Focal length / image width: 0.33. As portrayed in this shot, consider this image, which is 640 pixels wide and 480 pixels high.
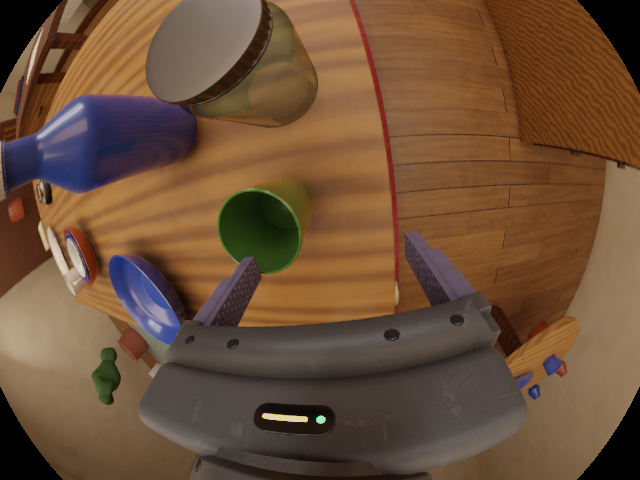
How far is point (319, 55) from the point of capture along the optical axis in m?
0.16

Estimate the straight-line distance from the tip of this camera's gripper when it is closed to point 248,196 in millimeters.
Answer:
95

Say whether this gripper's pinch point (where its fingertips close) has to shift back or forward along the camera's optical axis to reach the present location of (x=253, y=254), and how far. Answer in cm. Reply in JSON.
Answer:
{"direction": "forward", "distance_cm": 3.2}

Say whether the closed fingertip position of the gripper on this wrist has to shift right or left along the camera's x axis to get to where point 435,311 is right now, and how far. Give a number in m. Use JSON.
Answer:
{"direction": "right", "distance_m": 0.029}

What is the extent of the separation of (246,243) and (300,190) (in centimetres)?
7.0

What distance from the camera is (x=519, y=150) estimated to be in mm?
700

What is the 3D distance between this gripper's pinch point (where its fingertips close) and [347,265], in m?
0.11

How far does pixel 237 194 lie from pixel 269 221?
0.10m

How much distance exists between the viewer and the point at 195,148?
0.22 metres

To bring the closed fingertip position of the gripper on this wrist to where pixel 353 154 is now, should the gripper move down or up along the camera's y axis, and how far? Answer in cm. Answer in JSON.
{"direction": "up", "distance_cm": 10.0}

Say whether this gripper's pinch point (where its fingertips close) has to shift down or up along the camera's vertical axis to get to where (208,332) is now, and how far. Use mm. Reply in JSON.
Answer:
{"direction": "down", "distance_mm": 22}

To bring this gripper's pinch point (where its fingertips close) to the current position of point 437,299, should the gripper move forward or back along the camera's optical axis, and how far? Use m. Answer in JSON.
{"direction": "back", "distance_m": 0.063}

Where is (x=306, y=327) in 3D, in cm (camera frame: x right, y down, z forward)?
(-0.4, 2.8, 6.4)

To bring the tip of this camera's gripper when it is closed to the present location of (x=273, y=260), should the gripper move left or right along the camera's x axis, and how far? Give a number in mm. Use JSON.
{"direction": "left", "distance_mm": 47}

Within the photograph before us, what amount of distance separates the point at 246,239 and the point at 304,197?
0.218ft

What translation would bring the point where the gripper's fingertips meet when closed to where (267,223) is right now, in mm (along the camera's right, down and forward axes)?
(-65, -31, 79)

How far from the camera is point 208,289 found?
31.2cm

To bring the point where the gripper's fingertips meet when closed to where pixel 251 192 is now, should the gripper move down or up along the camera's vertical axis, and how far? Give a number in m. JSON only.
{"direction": "up", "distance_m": 0.055}

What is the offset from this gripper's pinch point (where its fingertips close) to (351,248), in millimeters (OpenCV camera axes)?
(31, -2, 96)

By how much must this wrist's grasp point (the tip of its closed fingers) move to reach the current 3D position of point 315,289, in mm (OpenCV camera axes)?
(-12, 54, 128)
